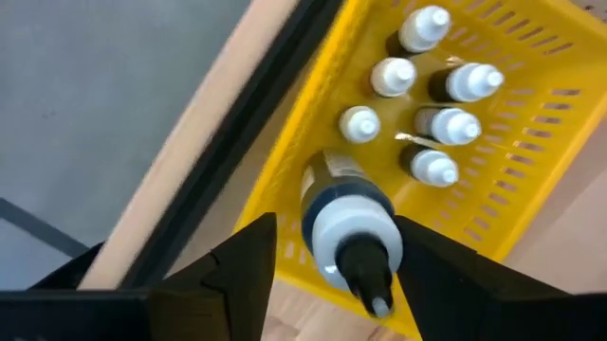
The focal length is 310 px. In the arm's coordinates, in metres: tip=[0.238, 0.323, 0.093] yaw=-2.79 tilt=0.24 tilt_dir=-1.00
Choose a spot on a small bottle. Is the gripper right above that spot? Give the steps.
Small bottle: pixel (346, 223)
Where the gripper would land: (334, 226)
Error right in the image ≈ 0.003 m
Error up in the image ≈ 0.008 m
Image right, in the arm's axes = (cos(yaw), sin(yaw)) = (cos(-2.79), sin(-2.79)) = (-0.939, -0.344)
Image up, in the arm's axes = (-sin(yaw), cos(yaw)) = (0.344, -0.939)
Move = error right · image right + error up · image up = 0.003 · (-0.939, -0.344) + 0.008 · (0.344, -0.939) = (0.000, -0.009) m
Target = tip + move = (0.238, 0.323) + (0.000, -0.009) = (0.238, 0.314) m
Distance to move = √(0.000² + (-0.009)²) = 0.009 m
Lined up (within 0.02 m)? 0.009 < 0.02, so yes
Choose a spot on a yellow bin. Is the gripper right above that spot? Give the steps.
Yellow bin: pixel (531, 142)
Where the gripper would land: (334, 226)
Error right in the image ≈ 0.095 m
Error up in the image ≈ 0.029 m
Image right, in the arm's axes = (cos(yaw), sin(yaw)) = (cos(-2.79), sin(-2.79)) = (-0.939, -0.344)
Image up, in the arm's axes = (-sin(yaw), cos(yaw)) = (0.344, -0.939)
Move = error right · image right + error up · image up = 0.095 · (-0.939, -0.344) + 0.029 · (0.344, -0.939) = (-0.079, -0.060) m
Target = tip + move = (0.238, 0.323) + (-0.079, -0.060) = (0.159, 0.263) m
Distance to move = √((-0.079)² + (-0.060)²) = 0.099 m
Lined up (within 0.02 m)? 0.099 ≥ 0.02, so no
